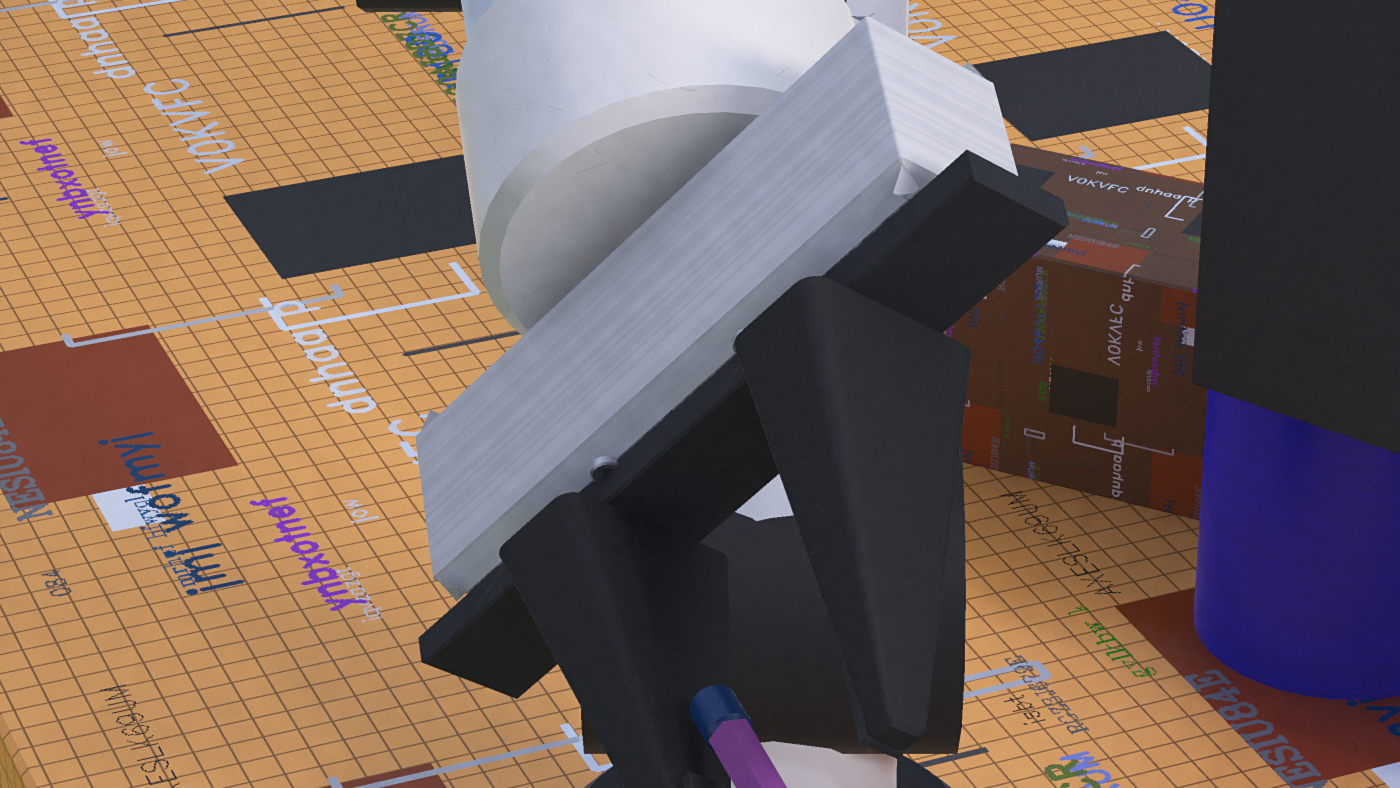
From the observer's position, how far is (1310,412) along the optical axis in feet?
3.259

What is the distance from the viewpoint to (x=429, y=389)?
1244 mm

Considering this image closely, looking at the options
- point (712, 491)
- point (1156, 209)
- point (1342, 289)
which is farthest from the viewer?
point (1156, 209)

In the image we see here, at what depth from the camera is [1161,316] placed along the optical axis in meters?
1.147

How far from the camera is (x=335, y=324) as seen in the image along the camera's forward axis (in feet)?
4.205

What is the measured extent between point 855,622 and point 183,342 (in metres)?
0.728

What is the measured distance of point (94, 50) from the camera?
4.827 feet

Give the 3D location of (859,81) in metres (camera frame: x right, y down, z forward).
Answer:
(0.024, -0.046, 0.602)

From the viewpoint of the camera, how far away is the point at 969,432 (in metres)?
1.196

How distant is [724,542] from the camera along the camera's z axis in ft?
2.958

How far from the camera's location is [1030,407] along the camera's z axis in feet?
3.877

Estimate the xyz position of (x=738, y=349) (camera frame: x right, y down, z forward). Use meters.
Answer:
(0.006, -0.007, 0.597)

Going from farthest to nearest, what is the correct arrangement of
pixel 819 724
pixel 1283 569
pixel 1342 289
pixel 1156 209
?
1. pixel 1156 209
2. pixel 1283 569
3. pixel 1342 289
4. pixel 819 724

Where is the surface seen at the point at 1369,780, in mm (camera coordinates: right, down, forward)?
(174, 100, 1054)

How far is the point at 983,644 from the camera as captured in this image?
111.3 centimetres

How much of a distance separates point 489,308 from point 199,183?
5.44 inches

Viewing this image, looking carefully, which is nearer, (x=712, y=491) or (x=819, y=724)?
(x=712, y=491)

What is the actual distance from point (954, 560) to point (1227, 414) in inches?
7.65

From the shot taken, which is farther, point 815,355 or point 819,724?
point 819,724

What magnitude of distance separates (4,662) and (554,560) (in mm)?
520

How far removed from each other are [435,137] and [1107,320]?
33.1 centimetres

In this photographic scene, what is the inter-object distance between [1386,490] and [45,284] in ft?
1.530
